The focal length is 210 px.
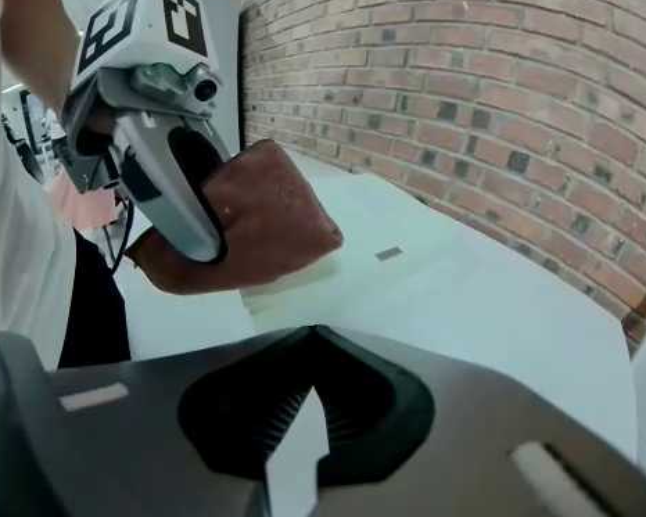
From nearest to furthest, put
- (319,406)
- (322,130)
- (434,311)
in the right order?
1. (319,406)
2. (434,311)
3. (322,130)

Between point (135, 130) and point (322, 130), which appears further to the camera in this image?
point (322, 130)

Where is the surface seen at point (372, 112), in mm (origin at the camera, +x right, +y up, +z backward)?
(140, 396, -482)

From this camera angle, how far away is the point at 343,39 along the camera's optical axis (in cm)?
40.9

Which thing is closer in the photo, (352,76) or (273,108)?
(352,76)

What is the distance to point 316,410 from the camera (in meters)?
0.157

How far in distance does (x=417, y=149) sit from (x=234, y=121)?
0.918m

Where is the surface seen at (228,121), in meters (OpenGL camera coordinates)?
(-0.480, 0.675, -0.847)

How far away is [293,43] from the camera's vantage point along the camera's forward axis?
52.0 centimetres

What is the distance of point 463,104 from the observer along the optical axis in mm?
324

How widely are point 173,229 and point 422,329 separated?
253 millimetres

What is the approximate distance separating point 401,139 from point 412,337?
47.4cm

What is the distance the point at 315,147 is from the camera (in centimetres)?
69.1

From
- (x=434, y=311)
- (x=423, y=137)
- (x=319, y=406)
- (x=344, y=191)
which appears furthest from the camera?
(x=423, y=137)

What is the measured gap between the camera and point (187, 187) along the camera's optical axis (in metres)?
0.105

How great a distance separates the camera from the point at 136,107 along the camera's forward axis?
2.89 inches

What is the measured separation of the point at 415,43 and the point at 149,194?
0.596m

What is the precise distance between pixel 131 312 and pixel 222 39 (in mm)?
1135

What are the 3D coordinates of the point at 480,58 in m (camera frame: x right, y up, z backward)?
(0.328, 0.385, -0.245)

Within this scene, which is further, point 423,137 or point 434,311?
point 423,137

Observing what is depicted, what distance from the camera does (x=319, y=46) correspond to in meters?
0.467

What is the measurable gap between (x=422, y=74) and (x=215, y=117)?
91.9cm

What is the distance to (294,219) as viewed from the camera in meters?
0.112
